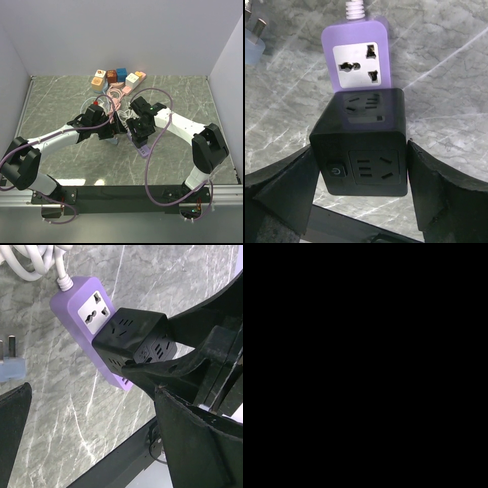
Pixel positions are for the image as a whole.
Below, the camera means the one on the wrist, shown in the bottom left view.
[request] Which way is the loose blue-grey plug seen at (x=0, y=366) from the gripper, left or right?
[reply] Going by the photo, left.
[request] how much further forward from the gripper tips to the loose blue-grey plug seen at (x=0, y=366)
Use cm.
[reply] Looks like 2.7 centimetres.
